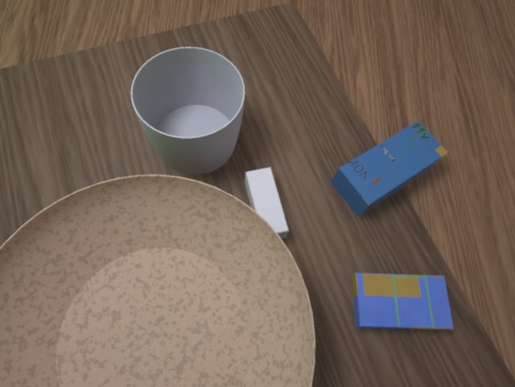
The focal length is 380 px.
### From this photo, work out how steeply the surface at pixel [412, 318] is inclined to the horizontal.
Around 0°

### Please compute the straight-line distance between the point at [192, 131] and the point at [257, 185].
Around 94 mm

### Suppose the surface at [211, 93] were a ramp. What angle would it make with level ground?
Around 83°

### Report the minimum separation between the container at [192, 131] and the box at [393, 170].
Around 97 mm

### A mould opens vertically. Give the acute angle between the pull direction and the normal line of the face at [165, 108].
Around 82°

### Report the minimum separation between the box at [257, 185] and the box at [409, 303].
Around 67 mm

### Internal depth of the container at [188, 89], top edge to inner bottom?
Around 73 mm

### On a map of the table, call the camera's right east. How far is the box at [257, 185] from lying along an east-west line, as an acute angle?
Around 76°

